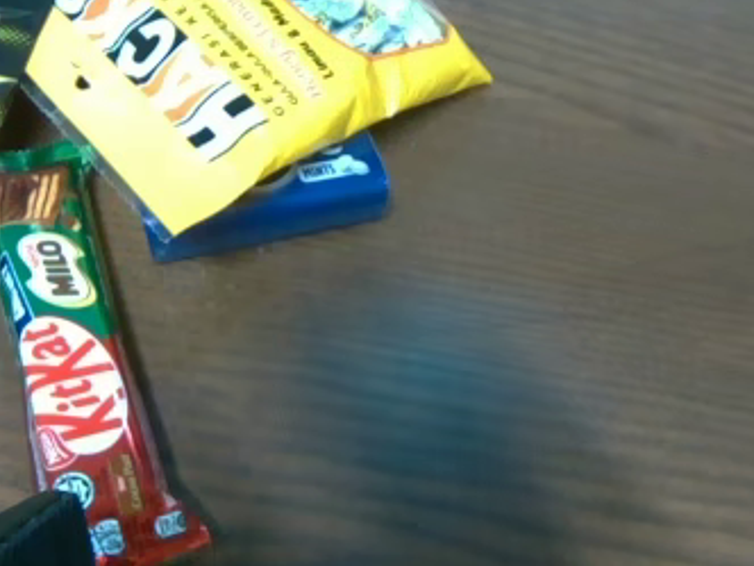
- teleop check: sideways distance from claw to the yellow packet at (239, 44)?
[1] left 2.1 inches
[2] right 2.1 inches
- 1
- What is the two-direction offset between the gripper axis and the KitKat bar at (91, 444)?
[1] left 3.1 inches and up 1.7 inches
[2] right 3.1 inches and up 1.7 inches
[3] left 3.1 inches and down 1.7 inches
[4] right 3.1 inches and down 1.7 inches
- 3
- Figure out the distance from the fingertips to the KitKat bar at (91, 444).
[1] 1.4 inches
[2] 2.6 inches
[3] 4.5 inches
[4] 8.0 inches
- 3
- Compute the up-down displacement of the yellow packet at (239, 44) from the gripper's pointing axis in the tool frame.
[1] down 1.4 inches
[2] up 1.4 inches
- 2
